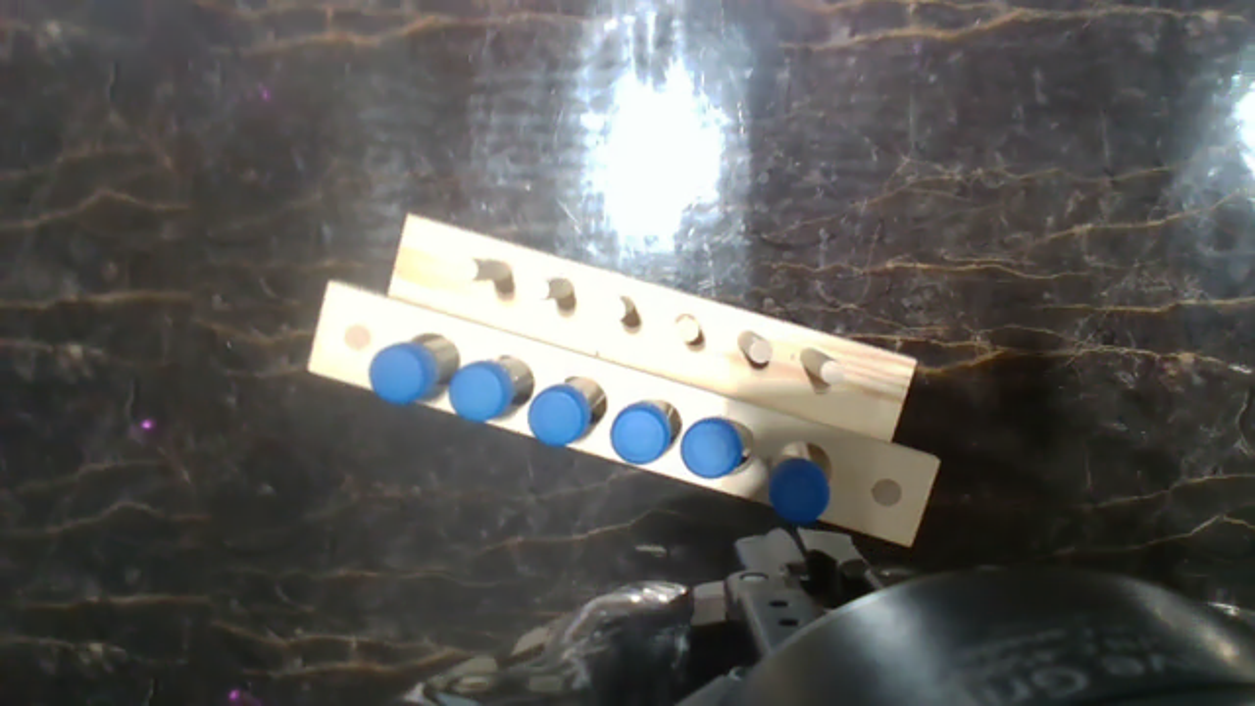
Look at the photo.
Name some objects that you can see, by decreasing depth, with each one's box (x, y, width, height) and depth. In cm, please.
wooden test tube rack: [308, 282, 631, 263], 32.6 cm
tube with blue cap: [449, 357, 84, 65], 30.7 cm
tube with blue cap: [527, 378, 79, 69], 30.6 cm
tube with blue cap: [369, 333, 90, 73], 30.3 cm
tube with blue cap: [769, 443, 62, 83], 30.2 cm
tube with blue cap: [610, 400, 70, 65], 30.2 cm
tube with blue cap: [680, 418, 73, 61], 29.9 cm

